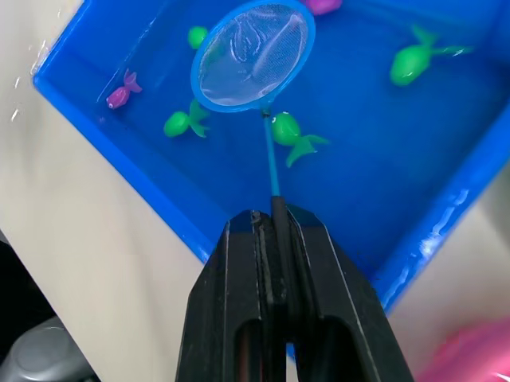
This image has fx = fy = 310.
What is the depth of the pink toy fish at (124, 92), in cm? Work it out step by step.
Real span ~ 3.2 cm
Endpoints: (114, 108), (135, 77)
Span in pixels = sqrt((135 - 114)**2 + (108 - 77)**2) = 37 px
Distance = focal length * real span / span in pixels = 310 * 3.2 / 37 = 26.8 cm
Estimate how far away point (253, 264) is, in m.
0.06
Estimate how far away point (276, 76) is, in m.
0.17
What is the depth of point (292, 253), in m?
0.07
